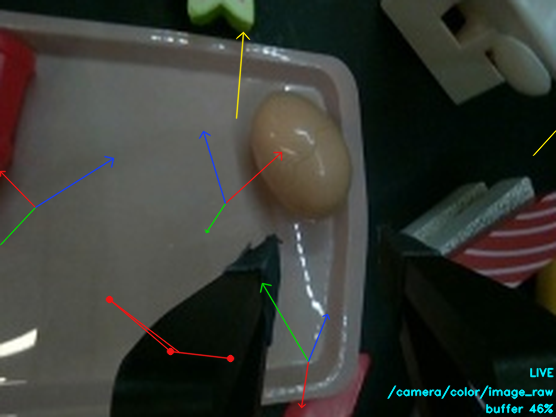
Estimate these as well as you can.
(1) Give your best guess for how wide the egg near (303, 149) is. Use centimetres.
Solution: 4.7 centimeters
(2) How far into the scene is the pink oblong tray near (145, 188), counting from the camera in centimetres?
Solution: 19.4 centimeters
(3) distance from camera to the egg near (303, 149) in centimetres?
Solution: 18.4 centimeters
